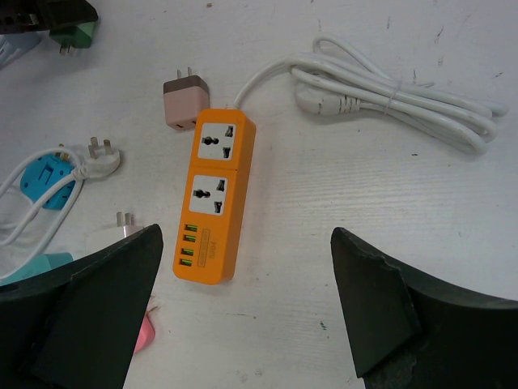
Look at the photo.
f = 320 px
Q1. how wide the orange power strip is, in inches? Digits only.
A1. 2.2

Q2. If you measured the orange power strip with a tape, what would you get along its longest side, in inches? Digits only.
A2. 6.2

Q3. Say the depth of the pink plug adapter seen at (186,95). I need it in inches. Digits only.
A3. 12.2

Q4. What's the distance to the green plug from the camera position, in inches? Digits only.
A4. 14.6

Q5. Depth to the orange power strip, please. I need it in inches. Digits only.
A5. 11.0

